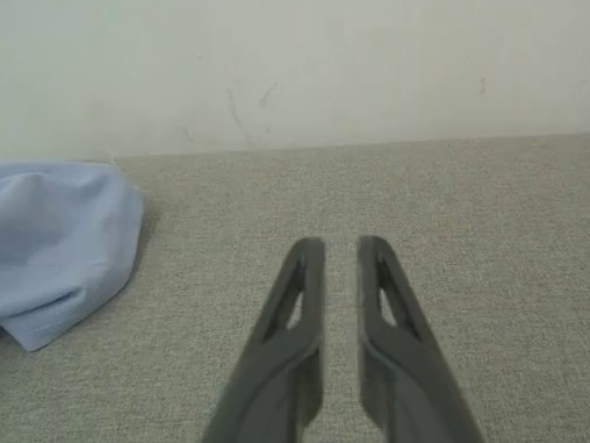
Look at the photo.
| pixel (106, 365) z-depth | 30.1 cm |
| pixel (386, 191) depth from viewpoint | 40.2 cm |
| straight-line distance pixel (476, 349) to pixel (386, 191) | 15.4 cm |
